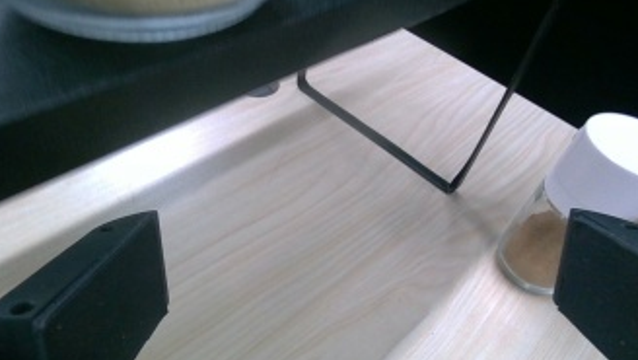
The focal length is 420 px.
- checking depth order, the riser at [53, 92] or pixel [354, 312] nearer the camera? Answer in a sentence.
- The riser at [53, 92] is closest.
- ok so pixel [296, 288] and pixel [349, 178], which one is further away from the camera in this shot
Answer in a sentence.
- Pixel [349, 178] is further away.
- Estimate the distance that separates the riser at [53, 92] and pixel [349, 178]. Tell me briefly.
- Around 292 millimetres, point to point.
